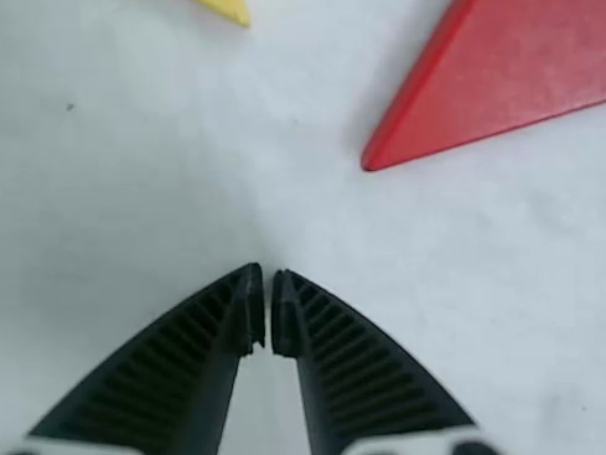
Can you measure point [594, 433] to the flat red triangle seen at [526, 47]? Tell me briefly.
Approximately 99 mm.
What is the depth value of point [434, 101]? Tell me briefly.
The depth is 101 mm.
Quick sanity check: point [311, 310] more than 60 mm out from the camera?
Yep.
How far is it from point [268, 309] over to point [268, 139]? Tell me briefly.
Roughly 38 mm in a straight line.
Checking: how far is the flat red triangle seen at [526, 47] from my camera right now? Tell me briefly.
About 98 mm.
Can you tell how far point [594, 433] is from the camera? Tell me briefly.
It's roughly 142 mm from the lens.
